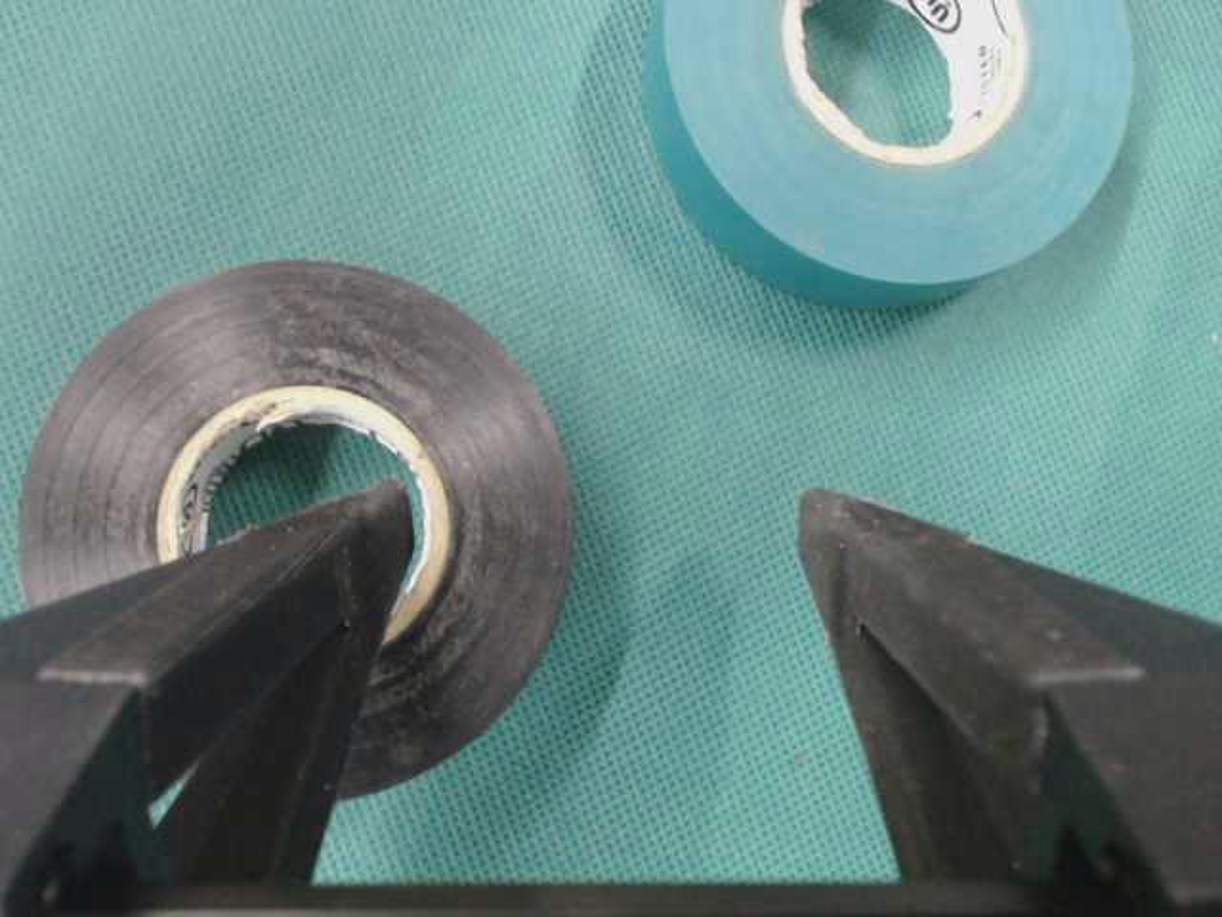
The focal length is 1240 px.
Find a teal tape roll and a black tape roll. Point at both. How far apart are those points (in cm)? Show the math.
Teal tape roll: pixel (860, 239), depth ≈ 17.1 cm
Black tape roll: pixel (487, 478), depth ≈ 16.3 cm
Difference across the image ≈ 6.0 cm
Depth difference = 17.1 − 16.3 = 0.8 cm
Distance = √(difference across the image² + depth difference²) = √(6.0² + 0.8²) = 6.1 cm
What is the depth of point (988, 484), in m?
0.193
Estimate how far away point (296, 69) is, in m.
0.179
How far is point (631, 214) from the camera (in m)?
0.186
